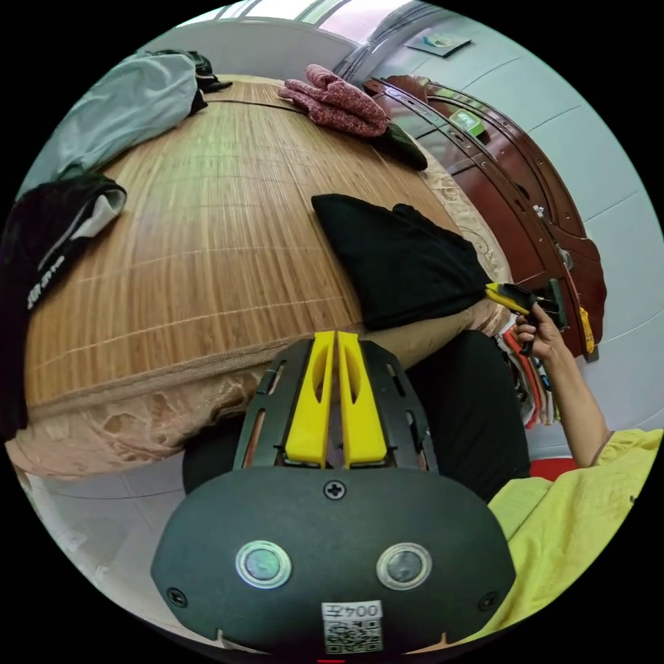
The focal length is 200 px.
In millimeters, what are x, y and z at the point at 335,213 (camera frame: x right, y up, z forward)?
(3, 168, 234)

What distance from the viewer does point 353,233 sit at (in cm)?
23.5

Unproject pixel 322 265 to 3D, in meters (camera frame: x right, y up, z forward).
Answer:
(-0.013, 0.086, 0.223)

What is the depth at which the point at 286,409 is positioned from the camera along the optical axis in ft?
0.244

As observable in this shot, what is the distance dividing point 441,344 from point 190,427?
0.416 m

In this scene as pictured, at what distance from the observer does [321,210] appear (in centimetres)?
23.2

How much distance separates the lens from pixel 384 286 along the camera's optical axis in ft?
0.754

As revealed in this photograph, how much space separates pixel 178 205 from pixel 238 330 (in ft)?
0.595

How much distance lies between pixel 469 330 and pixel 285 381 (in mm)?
462

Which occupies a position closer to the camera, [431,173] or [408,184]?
[408,184]

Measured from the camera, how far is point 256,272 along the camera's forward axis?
0.179m

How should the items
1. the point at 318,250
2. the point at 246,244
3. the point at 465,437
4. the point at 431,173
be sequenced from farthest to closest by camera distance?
the point at 431,173 → the point at 465,437 → the point at 318,250 → the point at 246,244

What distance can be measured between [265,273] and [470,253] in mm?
602

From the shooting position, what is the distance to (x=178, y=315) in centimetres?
13.3

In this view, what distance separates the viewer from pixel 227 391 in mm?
143

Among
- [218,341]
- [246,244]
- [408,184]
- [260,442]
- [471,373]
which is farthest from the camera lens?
[408,184]

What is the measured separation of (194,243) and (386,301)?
22.1 cm

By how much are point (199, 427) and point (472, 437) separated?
1.333ft

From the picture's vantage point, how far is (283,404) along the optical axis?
76 mm

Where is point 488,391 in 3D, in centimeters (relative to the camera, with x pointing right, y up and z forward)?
(29.3, -10.2, 29.3)

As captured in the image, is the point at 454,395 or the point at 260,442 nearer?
the point at 260,442

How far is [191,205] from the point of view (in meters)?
0.161

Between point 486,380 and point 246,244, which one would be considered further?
point 486,380
